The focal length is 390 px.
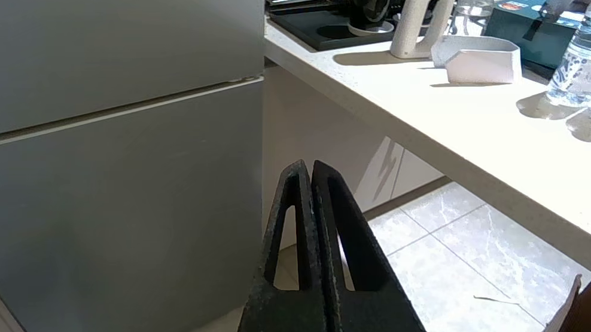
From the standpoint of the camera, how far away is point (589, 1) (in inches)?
28.96

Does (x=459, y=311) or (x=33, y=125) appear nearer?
(x=33, y=125)

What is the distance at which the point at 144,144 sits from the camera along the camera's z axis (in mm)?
726

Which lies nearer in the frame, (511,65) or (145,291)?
(511,65)

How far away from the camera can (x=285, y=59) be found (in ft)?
2.61

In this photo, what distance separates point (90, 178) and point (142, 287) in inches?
14.27

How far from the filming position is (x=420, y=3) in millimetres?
720

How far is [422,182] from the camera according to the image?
1610 mm

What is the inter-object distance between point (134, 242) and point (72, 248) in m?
0.13

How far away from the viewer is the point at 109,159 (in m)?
0.70

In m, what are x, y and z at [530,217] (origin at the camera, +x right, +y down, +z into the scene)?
(0.276, 0.061, 0.461)

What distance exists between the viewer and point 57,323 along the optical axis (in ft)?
2.83

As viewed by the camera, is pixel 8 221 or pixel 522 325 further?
pixel 522 325

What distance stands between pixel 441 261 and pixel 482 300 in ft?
0.60

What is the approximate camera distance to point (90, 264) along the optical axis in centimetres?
80.5

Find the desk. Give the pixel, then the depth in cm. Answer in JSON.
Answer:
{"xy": [432, 125], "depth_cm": 57.5}

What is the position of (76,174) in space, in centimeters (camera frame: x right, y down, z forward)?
(-40.1, 1.5, 68.3)

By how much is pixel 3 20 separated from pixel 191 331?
0.97 m
